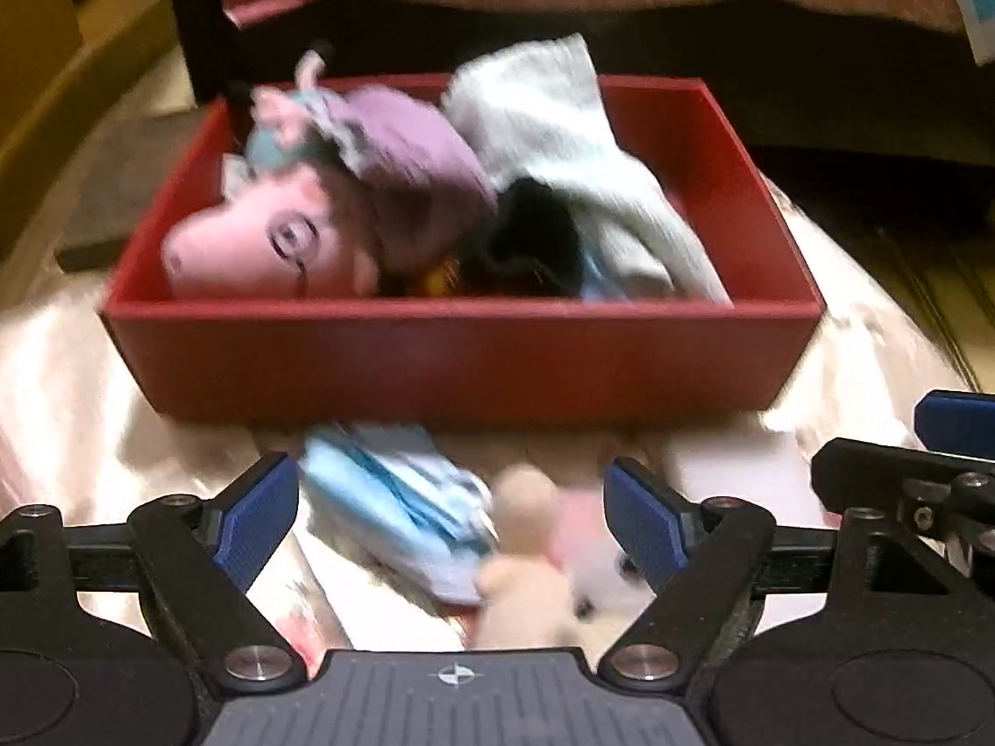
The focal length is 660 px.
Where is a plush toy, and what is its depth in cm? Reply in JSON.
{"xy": [395, 179], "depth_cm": 24.7}
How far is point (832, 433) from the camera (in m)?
0.28
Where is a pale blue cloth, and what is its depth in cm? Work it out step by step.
Location: (410, 507)
Edges: (366, 550), (443, 457)
Apparent size = √((443 - 366)² + (550 - 457)²) = 121 px
True size ≈ 4.7 cm
Depth = focal length × true size / apparent size = 660 × 4.7 / 121 = 25.6 cm
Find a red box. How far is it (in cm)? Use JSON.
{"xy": [473, 361], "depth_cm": 24.4}
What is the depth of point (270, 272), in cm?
25.9
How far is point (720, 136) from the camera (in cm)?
31.9
